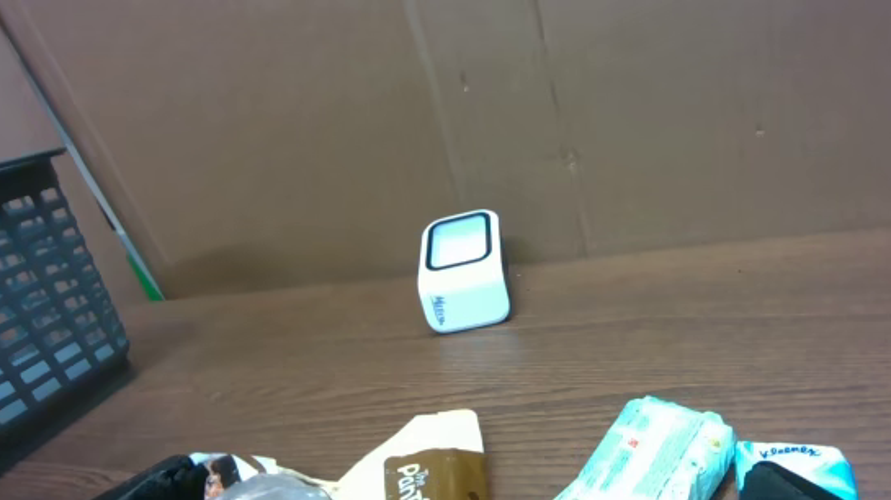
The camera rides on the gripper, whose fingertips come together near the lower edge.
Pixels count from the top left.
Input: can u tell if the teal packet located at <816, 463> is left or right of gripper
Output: right
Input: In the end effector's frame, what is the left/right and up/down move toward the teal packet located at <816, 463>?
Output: right 162 mm / down 114 mm
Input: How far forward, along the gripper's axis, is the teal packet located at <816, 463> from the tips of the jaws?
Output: 130 mm
